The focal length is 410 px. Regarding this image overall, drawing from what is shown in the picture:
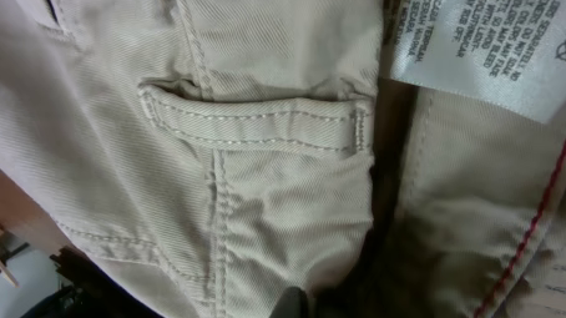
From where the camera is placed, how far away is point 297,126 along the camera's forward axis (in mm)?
97

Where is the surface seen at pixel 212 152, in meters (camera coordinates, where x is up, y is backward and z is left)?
(0.002, -0.119, 0.020)

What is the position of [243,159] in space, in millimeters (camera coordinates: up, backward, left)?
(0, -113, 11)

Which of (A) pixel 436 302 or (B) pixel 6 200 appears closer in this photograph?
(A) pixel 436 302

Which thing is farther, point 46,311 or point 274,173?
point 46,311

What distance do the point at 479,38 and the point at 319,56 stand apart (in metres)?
0.03

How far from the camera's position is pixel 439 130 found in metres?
0.09

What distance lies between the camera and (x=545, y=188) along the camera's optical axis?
8.0 cm

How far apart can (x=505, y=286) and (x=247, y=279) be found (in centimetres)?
7.2

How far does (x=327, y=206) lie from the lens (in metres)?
0.10

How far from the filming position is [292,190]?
106 mm

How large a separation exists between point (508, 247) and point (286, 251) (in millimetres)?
56

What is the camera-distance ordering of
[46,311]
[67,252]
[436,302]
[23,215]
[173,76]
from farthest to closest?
[23,215], [67,252], [46,311], [173,76], [436,302]

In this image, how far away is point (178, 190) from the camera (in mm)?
143

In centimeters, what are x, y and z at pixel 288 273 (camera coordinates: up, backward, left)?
(-3.2, -11.2, -0.2)

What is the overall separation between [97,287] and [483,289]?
40.3 centimetres

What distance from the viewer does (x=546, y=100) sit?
0.237ft

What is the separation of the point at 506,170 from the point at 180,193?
103 millimetres

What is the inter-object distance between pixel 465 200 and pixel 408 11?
4.5 cm

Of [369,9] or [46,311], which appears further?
[46,311]

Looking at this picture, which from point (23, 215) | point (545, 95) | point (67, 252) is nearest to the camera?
point (545, 95)

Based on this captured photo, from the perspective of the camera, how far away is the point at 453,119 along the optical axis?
0.09 meters

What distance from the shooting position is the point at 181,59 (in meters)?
0.12
